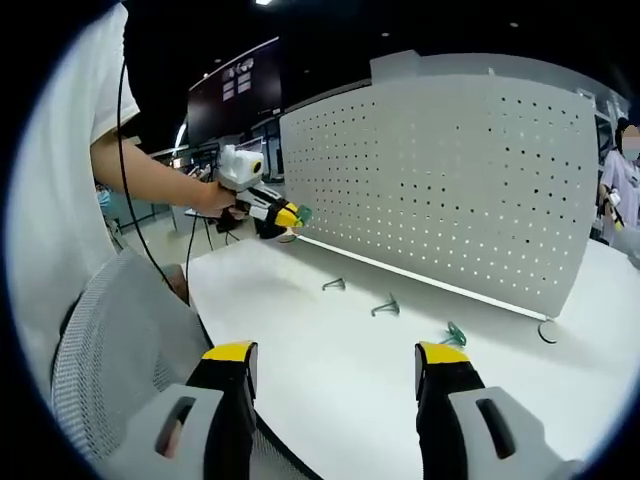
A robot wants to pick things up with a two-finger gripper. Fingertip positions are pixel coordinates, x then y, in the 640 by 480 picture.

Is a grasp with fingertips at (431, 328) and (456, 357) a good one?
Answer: No

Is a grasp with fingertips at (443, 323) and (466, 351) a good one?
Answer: Yes

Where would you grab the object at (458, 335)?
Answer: [[441, 341], [468, 332]]

